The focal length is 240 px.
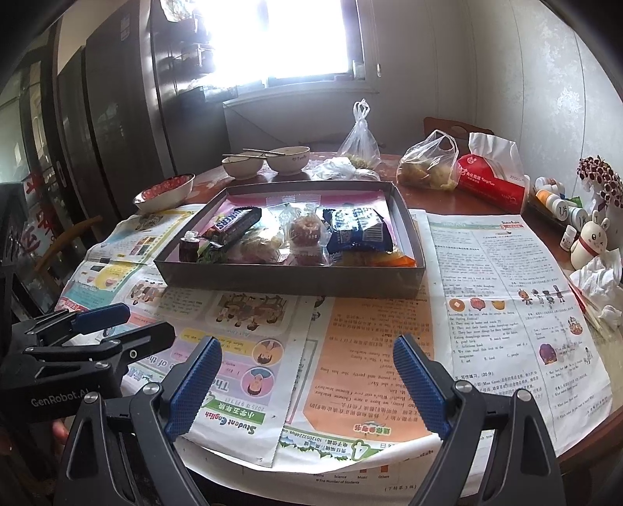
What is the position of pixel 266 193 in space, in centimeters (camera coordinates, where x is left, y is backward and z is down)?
(7.7, -41.1, -14.2)

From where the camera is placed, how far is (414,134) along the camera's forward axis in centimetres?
111.5

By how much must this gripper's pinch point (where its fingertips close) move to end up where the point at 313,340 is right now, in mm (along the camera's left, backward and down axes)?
(-3, -73, 23)

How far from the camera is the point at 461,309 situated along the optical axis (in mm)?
205

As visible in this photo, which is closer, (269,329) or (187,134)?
(269,329)

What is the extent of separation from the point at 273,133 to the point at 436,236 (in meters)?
1.29

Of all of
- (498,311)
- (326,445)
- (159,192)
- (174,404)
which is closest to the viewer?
(174,404)

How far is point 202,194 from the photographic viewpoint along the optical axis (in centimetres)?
53.2

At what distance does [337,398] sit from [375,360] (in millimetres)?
44

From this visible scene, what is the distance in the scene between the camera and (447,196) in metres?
0.41

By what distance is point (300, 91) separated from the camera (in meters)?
1.07

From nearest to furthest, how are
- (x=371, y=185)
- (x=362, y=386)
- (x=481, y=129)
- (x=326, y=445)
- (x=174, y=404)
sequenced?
(x=174, y=404)
(x=326, y=445)
(x=362, y=386)
(x=371, y=185)
(x=481, y=129)

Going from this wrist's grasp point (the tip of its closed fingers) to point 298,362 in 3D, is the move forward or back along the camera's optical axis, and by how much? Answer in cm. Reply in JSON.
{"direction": "forward", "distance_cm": 5.6}

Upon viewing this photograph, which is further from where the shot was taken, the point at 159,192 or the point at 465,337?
the point at 159,192

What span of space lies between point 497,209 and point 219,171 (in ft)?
2.58

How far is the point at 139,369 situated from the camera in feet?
0.58

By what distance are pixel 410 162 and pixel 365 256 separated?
34.4cm

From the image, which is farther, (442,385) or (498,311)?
(498,311)

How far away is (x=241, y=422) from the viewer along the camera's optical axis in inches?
5.74

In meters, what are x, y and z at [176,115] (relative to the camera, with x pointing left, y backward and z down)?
(0.598, -0.783, -0.712)

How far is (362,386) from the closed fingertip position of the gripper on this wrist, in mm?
73

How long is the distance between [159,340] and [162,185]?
59.0cm

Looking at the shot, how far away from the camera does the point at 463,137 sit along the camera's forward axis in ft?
2.96

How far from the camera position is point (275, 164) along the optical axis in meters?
0.53

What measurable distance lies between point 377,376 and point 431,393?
0.11 metres

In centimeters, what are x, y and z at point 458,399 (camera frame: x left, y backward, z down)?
(-5.2, -6.2, 4.4)

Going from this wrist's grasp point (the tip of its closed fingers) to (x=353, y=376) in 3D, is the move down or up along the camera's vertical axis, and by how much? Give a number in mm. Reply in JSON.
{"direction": "down", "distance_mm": 45}
